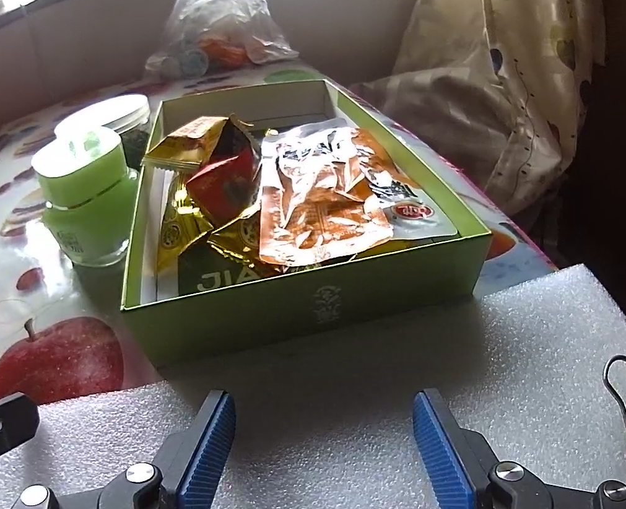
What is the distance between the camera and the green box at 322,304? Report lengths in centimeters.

The distance from the camera to the green box at 322,304 is 14.0 centimeters.

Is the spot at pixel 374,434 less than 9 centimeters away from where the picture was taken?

nope

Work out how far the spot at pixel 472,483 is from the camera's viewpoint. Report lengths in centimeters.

Measured from the camera, the spot at pixel 472,483 is 6.4 centimeters away.

